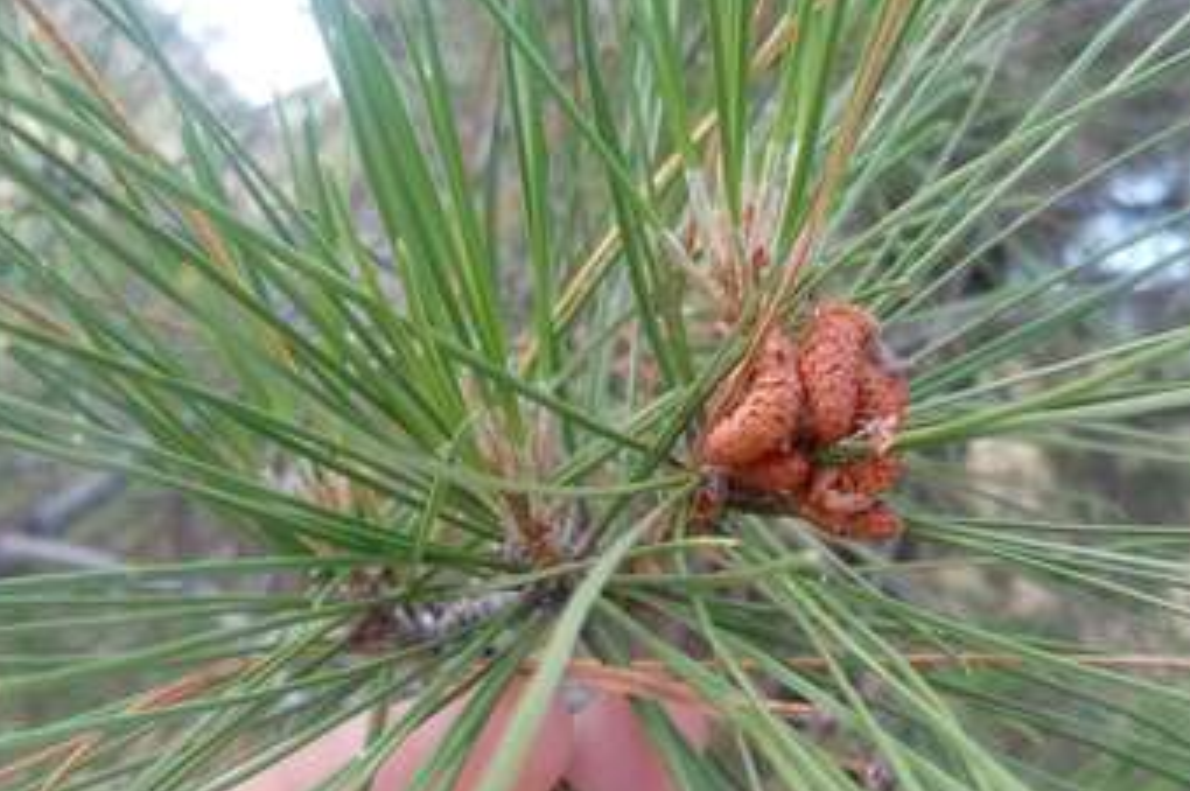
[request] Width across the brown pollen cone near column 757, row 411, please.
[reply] About 0.3 in.
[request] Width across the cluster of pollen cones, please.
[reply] About 1.1 in.
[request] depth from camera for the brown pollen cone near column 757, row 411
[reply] Roughly 10.1 in from the viewpoint.
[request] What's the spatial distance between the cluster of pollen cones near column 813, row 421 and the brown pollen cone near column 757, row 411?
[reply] That's roughly 0.3 in.
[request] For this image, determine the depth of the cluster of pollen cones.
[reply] I'd say 10.2 in.
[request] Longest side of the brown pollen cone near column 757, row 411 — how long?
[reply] 0.7 in end to end.
